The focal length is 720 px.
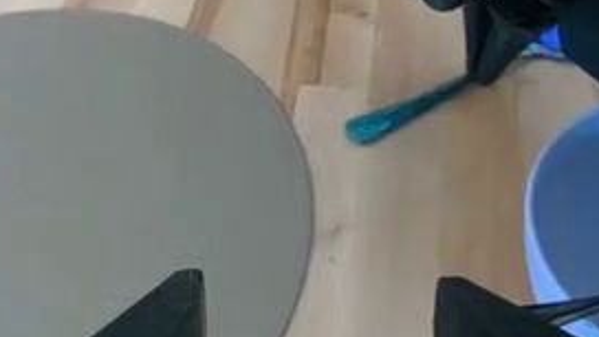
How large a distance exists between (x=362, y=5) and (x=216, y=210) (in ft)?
0.655

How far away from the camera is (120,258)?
373mm

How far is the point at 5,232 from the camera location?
386 mm

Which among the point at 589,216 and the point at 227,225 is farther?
the point at 227,225

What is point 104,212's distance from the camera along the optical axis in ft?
1.290

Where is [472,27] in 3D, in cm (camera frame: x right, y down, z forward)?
(9.8, -8.0, 41.4)

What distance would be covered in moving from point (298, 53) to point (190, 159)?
4.37 inches

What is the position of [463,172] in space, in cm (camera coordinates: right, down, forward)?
(9.1, 0.3, 40.2)

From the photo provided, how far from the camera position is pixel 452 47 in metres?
0.471

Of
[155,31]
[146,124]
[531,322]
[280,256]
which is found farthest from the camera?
[155,31]

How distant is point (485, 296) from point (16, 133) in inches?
15.59

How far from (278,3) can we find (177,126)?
13.5 centimetres

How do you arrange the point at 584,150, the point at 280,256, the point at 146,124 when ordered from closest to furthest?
the point at 584,150
the point at 280,256
the point at 146,124

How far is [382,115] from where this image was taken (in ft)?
1.410

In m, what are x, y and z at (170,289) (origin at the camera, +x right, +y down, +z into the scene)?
(-0.018, 0.017, 0.098)

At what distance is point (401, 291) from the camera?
354 mm

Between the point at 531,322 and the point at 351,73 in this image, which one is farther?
the point at 351,73

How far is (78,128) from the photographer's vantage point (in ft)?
1.434

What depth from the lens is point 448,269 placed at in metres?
0.362

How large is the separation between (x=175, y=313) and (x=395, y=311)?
27.1cm

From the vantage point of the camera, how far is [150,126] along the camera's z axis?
17.11 inches

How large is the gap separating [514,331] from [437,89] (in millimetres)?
368

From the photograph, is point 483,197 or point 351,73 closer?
point 483,197
